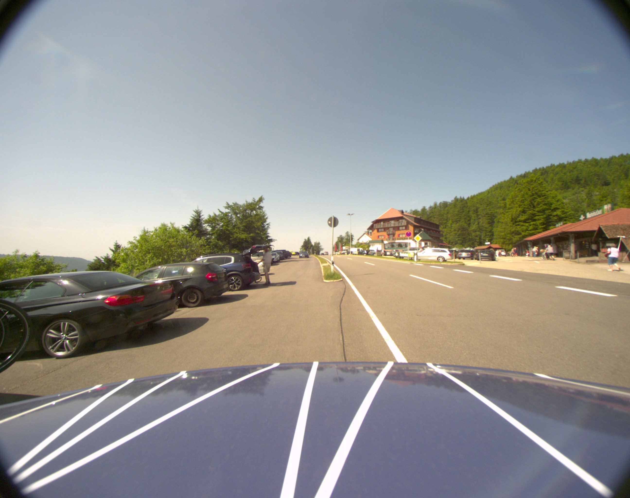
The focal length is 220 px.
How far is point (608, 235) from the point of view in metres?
20.8

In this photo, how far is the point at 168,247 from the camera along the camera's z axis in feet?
80.3

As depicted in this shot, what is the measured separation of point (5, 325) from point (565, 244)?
4691 cm

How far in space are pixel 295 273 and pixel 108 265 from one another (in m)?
25.1

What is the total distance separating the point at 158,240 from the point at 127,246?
3330mm

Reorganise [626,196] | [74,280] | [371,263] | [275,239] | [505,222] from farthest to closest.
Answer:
[505,222] > [626,196] > [275,239] > [371,263] > [74,280]

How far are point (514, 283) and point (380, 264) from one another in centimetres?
1175

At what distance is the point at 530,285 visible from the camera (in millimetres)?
8575

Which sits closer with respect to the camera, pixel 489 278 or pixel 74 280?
pixel 489 278

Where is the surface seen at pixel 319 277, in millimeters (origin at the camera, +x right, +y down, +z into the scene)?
(233, 1581, 13635)

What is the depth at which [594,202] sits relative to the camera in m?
60.9

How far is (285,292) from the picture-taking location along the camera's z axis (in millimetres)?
9119

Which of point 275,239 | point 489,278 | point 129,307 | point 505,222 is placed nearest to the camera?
point 129,307

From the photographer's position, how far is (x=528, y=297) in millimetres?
6700

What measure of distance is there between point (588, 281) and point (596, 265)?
12.9 m

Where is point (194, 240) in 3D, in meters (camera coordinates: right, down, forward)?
(-13.68, -1.23, 24.83)

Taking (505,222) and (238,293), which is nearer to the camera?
(238,293)

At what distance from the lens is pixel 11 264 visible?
44.5 feet

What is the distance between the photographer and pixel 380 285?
9699 mm

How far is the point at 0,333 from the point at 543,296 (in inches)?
428

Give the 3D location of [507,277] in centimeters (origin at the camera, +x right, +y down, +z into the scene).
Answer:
(926, 126, 1072)

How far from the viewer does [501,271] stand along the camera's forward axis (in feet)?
45.0
